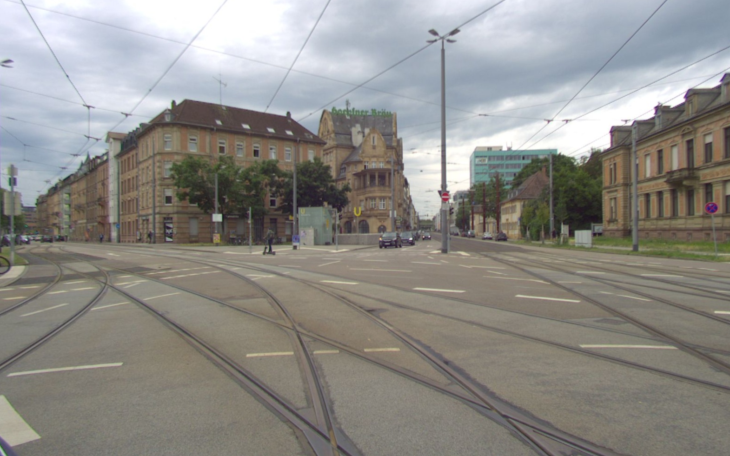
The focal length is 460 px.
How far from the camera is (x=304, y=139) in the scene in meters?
73.8

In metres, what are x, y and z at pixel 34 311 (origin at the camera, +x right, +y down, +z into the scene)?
(-6.64, 1.63, 9.43)

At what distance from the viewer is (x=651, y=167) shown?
47920mm

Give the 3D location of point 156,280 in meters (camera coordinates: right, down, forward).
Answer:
(-7.00, 1.74, 15.69)

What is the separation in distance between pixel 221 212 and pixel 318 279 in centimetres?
4487

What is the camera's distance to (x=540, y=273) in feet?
54.0

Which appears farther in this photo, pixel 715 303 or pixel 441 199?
pixel 441 199

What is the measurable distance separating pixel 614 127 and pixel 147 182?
201ft

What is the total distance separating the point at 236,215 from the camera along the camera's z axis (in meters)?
65.6

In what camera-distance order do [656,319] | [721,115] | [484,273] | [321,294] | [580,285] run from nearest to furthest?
1. [656,319]
2. [321,294]
3. [580,285]
4. [484,273]
5. [721,115]

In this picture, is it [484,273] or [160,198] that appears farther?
[160,198]

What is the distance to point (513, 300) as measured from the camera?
32.3 ft

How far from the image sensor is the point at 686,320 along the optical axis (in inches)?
290

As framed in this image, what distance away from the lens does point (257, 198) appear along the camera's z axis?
203 feet

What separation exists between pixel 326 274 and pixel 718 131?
37.1m

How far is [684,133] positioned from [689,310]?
4159 centimetres

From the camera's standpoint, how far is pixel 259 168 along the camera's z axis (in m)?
57.5

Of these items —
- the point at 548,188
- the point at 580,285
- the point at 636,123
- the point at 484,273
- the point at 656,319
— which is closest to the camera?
the point at 656,319

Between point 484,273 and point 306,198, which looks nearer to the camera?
point 484,273

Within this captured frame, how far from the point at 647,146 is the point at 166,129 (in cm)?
5700

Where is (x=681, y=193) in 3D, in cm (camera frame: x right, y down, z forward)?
(2915, -308, 4228)

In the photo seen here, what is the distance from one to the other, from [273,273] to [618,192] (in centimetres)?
4935

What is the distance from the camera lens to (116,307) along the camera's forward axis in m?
9.88
